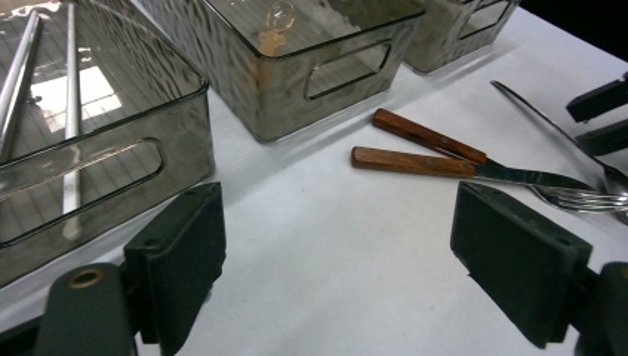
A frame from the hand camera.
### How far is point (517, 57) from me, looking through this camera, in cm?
39.0 cm

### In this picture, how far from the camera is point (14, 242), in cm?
14.8 cm

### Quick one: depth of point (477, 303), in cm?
19.9 cm

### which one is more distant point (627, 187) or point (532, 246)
point (627, 187)

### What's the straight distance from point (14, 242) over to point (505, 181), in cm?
31.3 cm

